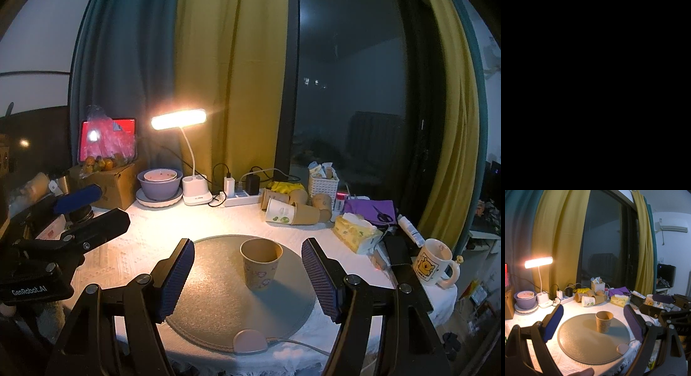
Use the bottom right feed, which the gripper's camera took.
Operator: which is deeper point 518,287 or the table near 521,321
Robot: point 518,287
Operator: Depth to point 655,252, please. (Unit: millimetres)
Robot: 1079 millimetres
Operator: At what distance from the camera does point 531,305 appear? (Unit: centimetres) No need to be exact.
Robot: 40 centimetres
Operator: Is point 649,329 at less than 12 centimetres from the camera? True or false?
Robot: true
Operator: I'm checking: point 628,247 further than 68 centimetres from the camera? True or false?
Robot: true
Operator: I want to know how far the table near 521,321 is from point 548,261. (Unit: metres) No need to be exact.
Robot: 0.35 metres
